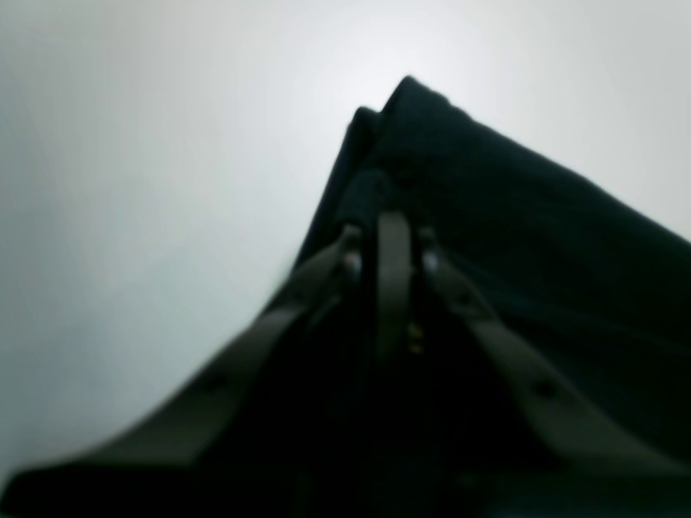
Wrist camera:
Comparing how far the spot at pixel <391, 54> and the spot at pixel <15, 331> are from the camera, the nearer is the spot at pixel <15, 331>.
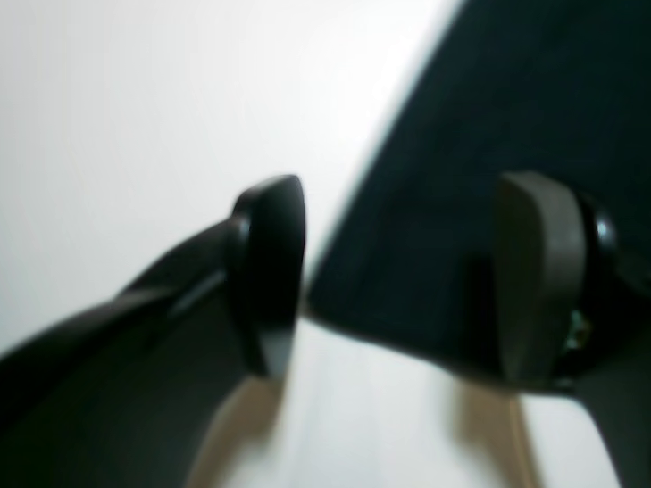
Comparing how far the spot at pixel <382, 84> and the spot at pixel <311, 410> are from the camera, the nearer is the spot at pixel <311, 410>.
